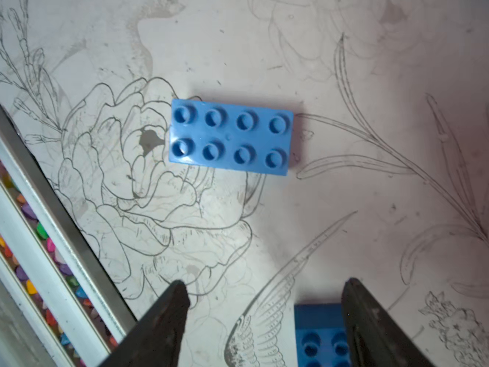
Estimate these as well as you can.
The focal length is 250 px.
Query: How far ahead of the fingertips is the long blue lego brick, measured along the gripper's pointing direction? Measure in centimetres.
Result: ~5.5 cm
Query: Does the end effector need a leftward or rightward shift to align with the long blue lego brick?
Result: Left
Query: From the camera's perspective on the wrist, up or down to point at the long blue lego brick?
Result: Up
